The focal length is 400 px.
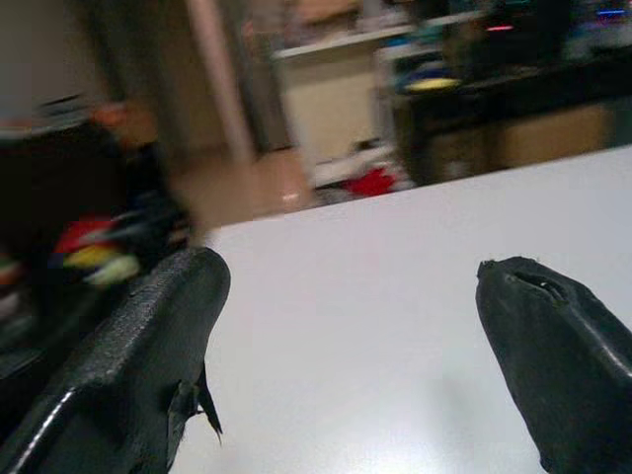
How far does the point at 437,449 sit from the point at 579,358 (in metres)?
0.241

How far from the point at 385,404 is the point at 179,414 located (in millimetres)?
273

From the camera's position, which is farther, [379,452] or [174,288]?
[379,452]

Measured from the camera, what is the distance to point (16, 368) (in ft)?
3.019

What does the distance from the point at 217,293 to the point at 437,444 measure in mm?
247

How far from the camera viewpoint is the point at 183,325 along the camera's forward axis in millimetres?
74

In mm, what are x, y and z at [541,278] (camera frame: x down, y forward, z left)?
(8, 78, -43)

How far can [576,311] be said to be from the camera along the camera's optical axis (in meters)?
0.069

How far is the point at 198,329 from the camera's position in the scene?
8.1 centimetres

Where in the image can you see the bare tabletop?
(346, 296)

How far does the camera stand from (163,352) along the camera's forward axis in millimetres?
68

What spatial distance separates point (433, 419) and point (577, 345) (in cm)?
25.6

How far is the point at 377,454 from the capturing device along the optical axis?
10.94 inches

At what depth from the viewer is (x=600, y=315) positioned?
2.68 inches

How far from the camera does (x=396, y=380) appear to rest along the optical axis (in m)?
0.332

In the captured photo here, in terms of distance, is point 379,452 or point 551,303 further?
point 379,452

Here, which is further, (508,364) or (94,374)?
(508,364)

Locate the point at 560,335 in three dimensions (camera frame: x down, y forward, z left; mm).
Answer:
(17, 70, -42)
